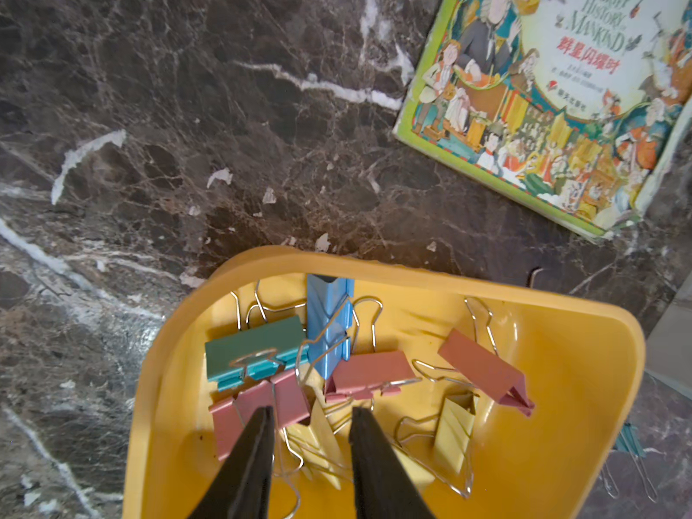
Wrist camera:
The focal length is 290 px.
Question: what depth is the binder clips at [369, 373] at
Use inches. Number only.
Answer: 6.8

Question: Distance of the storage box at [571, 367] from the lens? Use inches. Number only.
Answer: 7.7

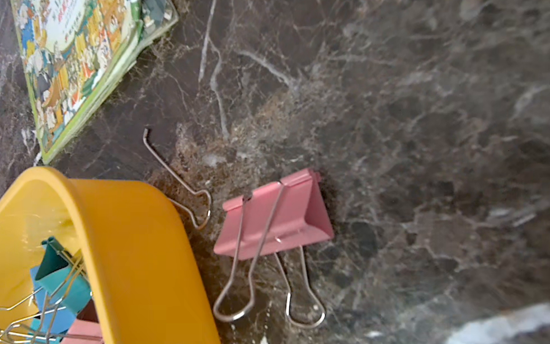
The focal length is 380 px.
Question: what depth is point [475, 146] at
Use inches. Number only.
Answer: 5.0

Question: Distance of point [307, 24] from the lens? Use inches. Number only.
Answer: 6.3

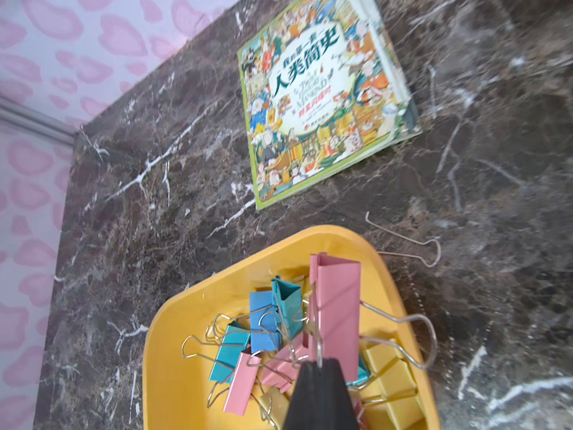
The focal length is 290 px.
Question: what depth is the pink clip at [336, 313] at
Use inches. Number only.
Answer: 3.6

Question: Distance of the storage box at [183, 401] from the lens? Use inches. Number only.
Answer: 11.1

